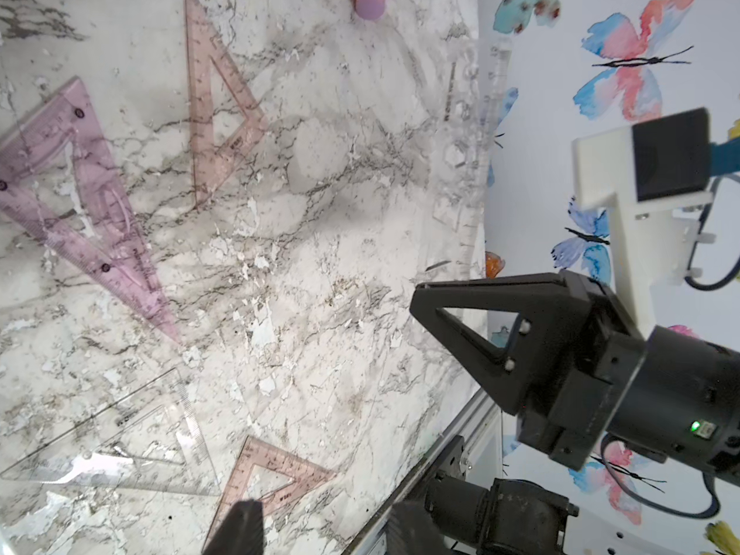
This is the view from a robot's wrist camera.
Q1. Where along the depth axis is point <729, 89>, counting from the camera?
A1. It's about 54.9cm away.

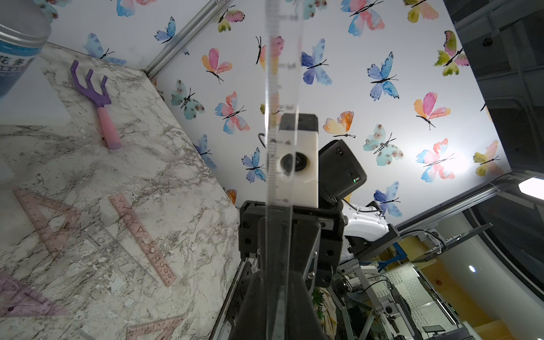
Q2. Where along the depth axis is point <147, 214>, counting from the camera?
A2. It's about 43.9cm away.

